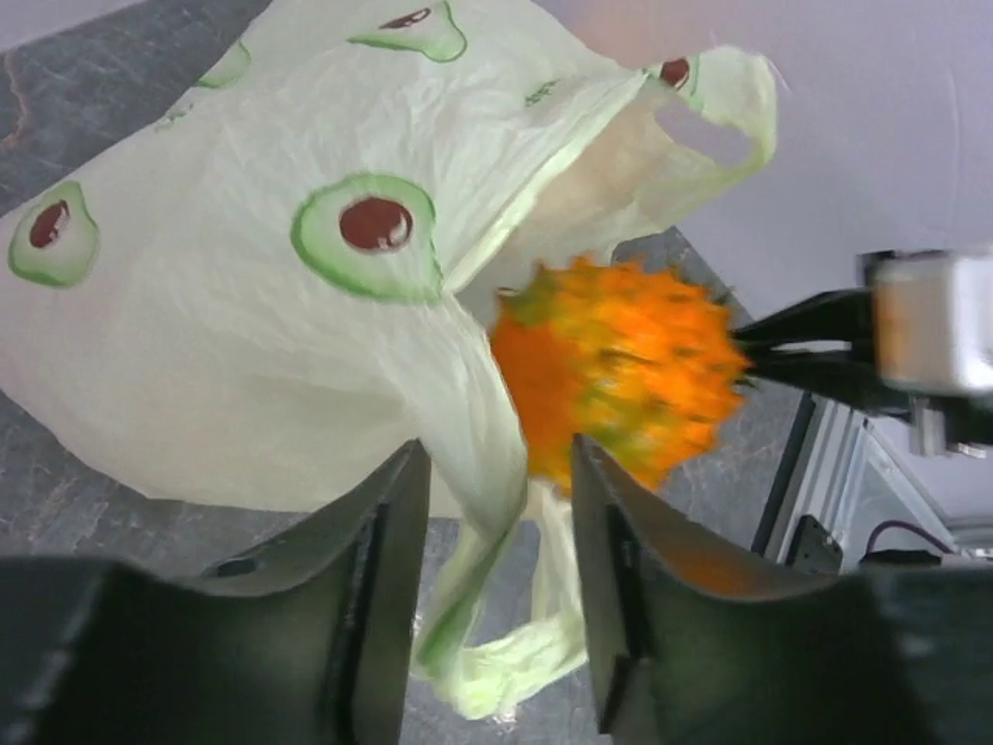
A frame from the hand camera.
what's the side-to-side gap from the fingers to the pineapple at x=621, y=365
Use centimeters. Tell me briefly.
4.2 cm to the right to line up with the pineapple at x=621, y=365.
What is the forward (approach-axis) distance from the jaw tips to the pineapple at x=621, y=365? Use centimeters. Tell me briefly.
5.5 cm along the approach axis.
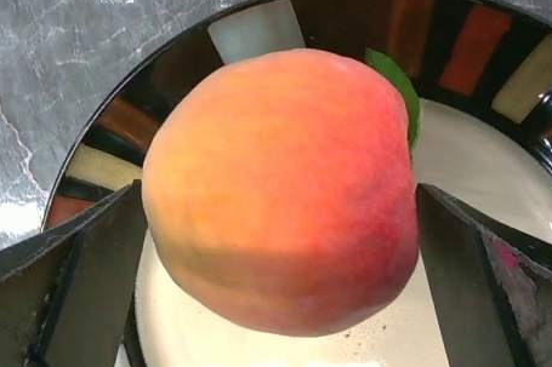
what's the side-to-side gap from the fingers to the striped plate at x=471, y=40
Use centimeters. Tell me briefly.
5.5 cm to the right to line up with the striped plate at x=471, y=40.
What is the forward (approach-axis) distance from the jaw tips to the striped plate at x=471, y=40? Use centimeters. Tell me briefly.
2.7 cm along the approach axis.
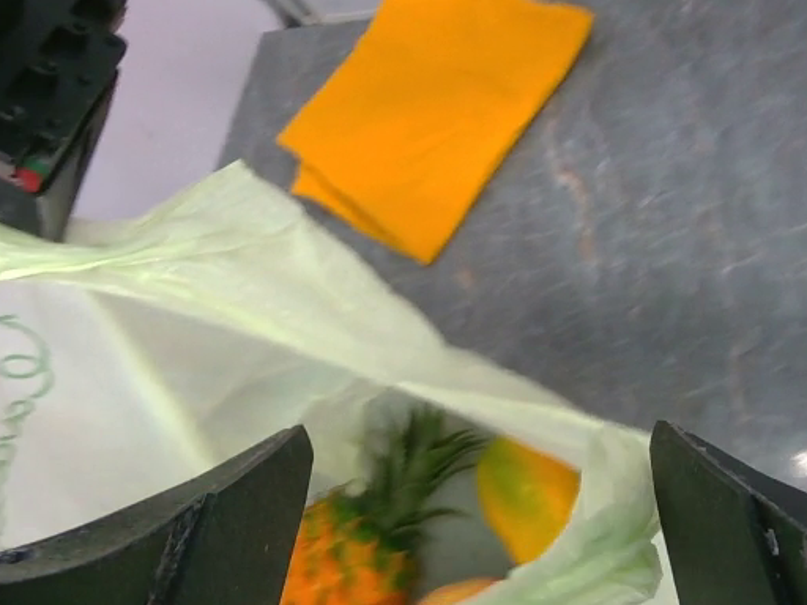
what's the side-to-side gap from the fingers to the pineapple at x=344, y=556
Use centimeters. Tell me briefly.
9.8 cm to the left to line up with the pineapple at x=344, y=556.
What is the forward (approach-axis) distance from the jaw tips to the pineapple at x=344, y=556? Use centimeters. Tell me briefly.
8.9 cm along the approach axis.
